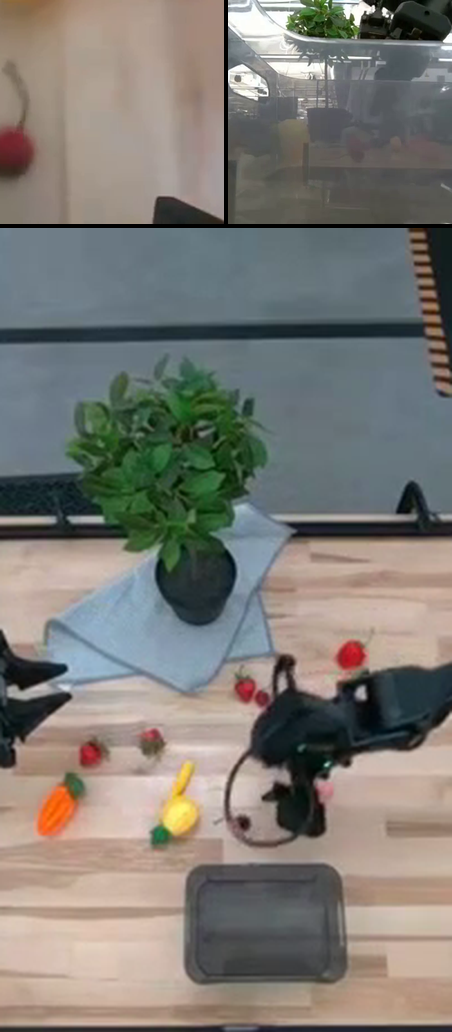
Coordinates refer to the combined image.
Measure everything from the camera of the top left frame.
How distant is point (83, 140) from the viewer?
18.0 centimetres

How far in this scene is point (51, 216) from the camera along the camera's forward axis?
0.172m

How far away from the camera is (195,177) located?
6.98 inches

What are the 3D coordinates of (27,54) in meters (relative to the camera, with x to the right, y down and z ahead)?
(-0.037, -0.025, 0.188)

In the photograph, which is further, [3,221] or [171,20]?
[171,20]

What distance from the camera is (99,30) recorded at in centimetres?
19.1

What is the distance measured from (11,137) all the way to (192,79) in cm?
7.6

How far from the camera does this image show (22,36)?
7.48 inches

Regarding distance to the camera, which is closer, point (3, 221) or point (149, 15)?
point (3, 221)

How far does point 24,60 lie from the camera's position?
0.615ft

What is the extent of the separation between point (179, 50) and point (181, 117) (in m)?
0.028

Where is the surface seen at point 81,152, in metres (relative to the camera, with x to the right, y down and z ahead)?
(-0.013, 0.016, 0.179)

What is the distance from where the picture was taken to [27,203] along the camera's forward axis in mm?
173

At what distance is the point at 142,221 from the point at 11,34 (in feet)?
0.317

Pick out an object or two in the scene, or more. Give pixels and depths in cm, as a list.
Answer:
- small red cherry (8,150): 16.9 cm

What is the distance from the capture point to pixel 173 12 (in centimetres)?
19.3
